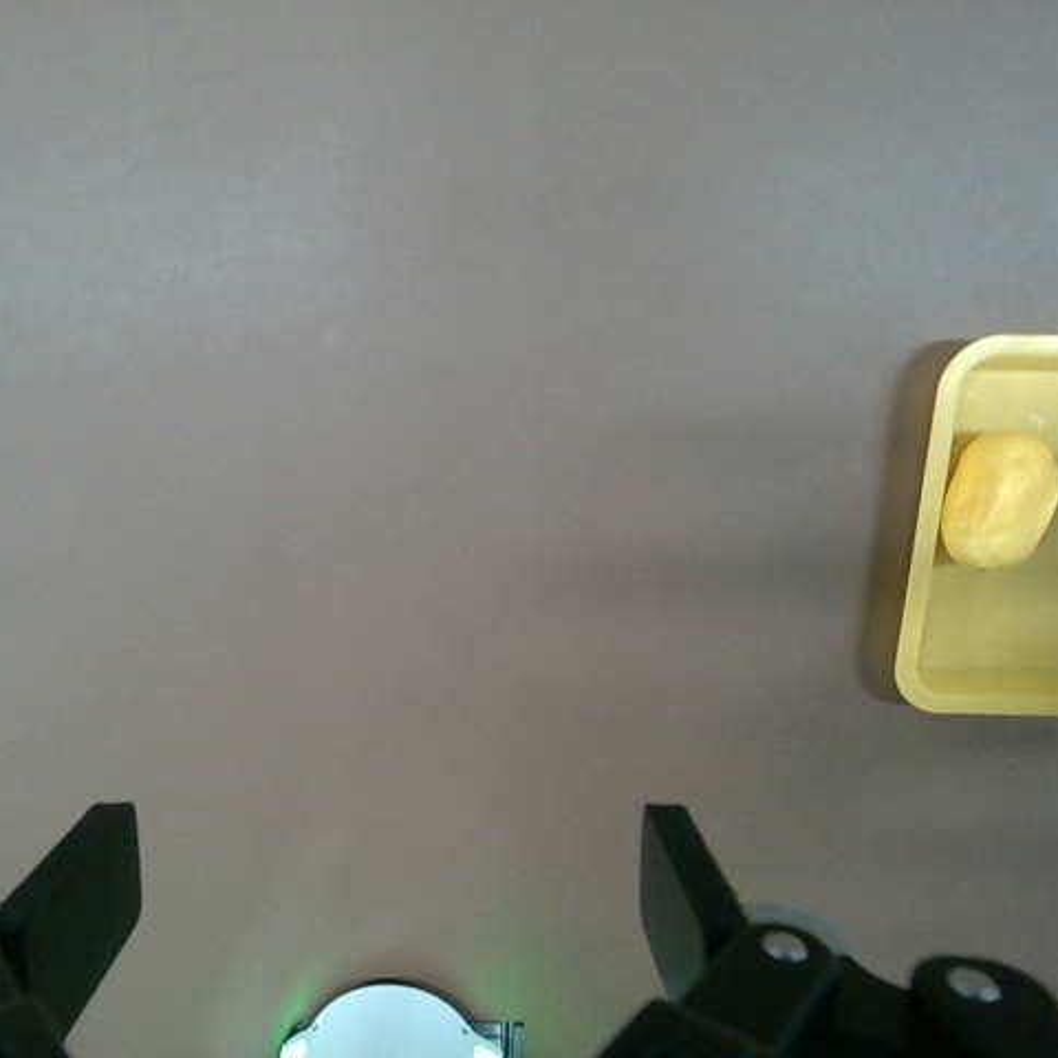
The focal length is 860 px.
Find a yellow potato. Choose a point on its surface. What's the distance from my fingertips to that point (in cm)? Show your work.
Where the fingertips would meet: pixel (391, 861), depth ≈ 16.4 cm
Yellow potato: pixel (1003, 490), depth ≈ 53.3 cm
Ahead = object depth - fingertip depth = 53.3 - 16.4 = 36.9 cm
Right of the fingertips ≈ 36.2 cm
Down from the fingertips ≈ -9.2 cm
Total distance = sqrt(ahead^2 + right^2 + down^2) = sqrt(36.9^2 + 36.2^2 + (-9.2)^2) = 52.5 cm
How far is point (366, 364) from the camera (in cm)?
57.3
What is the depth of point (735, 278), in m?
0.55
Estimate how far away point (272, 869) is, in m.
0.67
